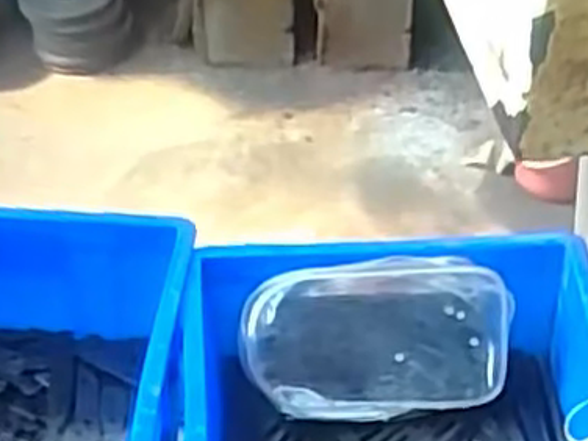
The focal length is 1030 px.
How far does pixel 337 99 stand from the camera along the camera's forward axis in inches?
92.84

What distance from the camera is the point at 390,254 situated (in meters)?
0.771

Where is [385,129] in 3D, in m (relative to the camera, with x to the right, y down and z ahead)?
(0.199, -0.192, 2.233)

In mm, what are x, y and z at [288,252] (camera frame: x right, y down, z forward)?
(-3, 26, 798)

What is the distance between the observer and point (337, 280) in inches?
30.28

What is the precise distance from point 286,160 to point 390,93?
34.8cm

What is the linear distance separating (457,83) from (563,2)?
1.949 m

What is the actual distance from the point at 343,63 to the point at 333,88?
2.28 inches

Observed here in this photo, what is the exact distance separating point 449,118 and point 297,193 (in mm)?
411

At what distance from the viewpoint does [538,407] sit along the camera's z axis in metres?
0.814

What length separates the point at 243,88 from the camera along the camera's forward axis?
2.355 m

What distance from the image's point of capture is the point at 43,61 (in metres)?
2.270

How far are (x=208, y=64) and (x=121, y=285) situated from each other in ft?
4.954

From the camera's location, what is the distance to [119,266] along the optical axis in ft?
2.731

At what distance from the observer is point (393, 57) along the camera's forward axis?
2.329 m

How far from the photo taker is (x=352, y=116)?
227.1 centimetres

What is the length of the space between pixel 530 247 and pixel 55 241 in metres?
0.368

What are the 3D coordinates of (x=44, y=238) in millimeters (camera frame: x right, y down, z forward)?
(-191, 16, 821)
